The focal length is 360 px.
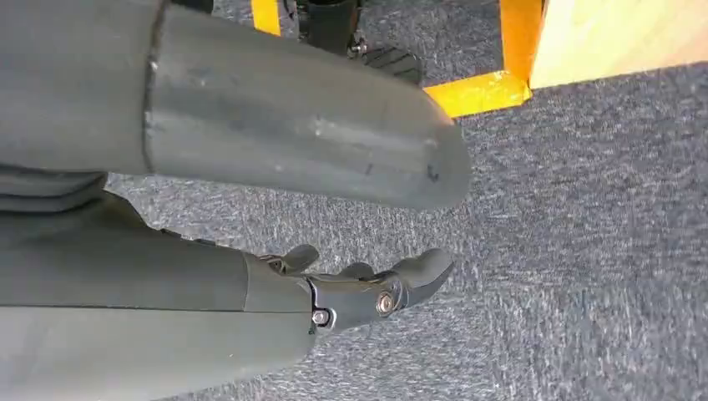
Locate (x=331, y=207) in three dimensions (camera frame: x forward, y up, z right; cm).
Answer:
(72.1, -0.9, -4.7)

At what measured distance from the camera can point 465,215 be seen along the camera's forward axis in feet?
2.03

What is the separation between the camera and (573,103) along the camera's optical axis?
54.4 cm

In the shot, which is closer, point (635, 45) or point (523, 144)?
point (635, 45)

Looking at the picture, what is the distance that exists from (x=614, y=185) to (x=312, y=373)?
0.65 m

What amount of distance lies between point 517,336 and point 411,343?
185mm

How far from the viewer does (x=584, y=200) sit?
54.7 cm

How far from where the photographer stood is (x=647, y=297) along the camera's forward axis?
526 millimetres

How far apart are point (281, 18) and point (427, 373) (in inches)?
29.45

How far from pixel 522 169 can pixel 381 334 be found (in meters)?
0.40

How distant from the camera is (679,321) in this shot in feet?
1.69

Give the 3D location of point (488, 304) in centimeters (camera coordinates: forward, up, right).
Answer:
(61.3, -17.3, 22.9)

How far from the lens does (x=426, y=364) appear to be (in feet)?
2.17

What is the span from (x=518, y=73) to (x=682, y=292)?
39.8 cm

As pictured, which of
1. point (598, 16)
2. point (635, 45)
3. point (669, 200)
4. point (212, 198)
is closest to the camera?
point (598, 16)

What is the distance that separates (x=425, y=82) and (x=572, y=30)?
0.30 metres

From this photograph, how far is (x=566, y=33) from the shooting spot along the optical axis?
351 millimetres

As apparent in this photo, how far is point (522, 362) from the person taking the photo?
1.961 ft

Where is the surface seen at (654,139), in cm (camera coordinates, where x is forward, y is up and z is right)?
(50.9, 9.0, 42.7)

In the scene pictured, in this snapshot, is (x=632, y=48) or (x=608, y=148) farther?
(x=608, y=148)

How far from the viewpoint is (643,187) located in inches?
20.39

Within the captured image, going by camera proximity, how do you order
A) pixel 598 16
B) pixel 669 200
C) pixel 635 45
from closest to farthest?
pixel 598 16 < pixel 635 45 < pixel 669 200

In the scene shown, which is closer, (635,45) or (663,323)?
(635,45)
